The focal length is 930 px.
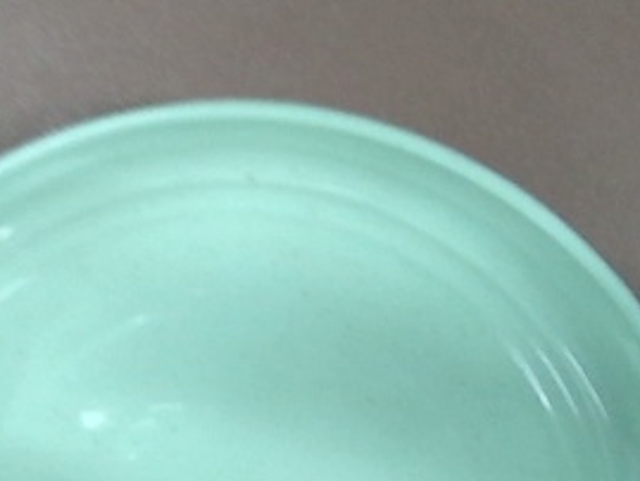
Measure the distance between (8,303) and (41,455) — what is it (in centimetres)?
3.6

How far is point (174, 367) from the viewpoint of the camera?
200 mm

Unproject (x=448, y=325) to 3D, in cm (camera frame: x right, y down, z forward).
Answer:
(2.6, 1.8, 20.0)

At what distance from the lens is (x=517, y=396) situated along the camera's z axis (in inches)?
7.87

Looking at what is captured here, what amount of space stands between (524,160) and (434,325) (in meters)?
0.041

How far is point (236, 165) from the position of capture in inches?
7.57

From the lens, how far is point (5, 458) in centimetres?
19.8

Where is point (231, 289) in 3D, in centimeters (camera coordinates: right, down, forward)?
(-1.9, 1.1, 20.0)

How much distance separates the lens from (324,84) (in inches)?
8.18

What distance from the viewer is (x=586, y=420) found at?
196 millimetres

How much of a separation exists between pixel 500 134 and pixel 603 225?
29 millimetres

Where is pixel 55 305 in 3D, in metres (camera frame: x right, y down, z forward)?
(-0.058, 0.014, 0.197)

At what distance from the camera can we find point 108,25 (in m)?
0.205

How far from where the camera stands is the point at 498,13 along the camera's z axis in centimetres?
21.0

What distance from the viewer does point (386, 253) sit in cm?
19.8

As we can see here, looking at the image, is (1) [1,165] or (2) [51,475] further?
(2) [51,475]

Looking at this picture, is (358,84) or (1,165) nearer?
(1,165)

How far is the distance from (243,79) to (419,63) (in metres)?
0.037

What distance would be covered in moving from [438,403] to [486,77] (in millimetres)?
70
